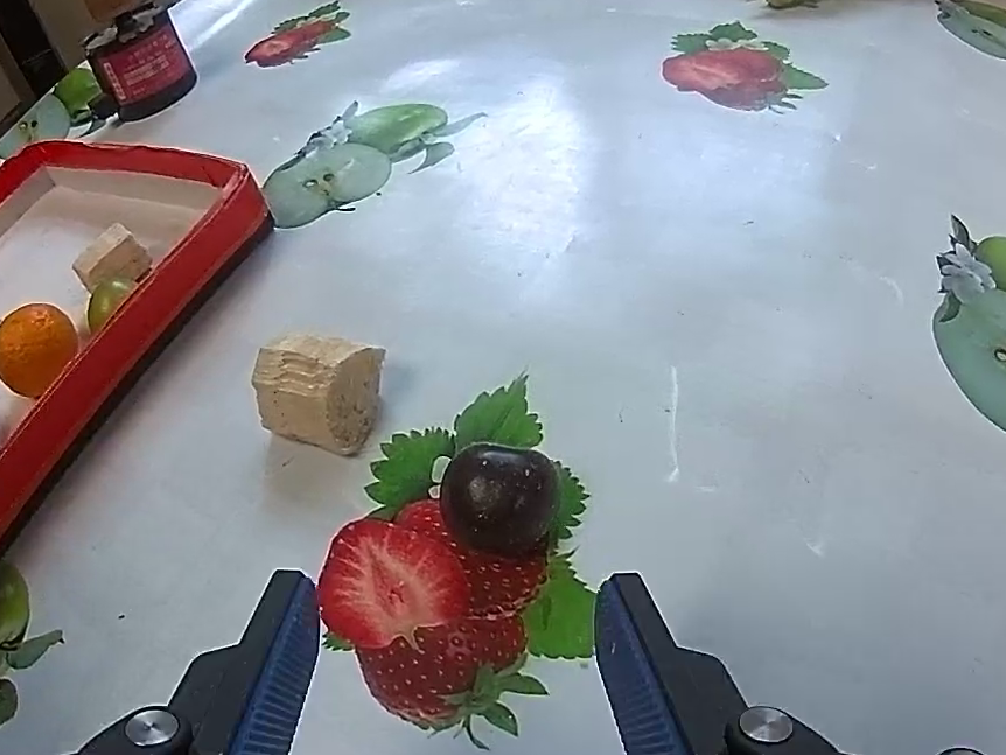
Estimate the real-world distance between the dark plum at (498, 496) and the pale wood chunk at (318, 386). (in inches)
approximately 2.3 in
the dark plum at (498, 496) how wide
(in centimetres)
approximately 2.7 cm
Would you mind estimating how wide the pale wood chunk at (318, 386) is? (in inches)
approximately 1.4 in
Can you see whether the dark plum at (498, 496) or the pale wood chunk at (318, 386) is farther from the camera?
the pale wood chunk
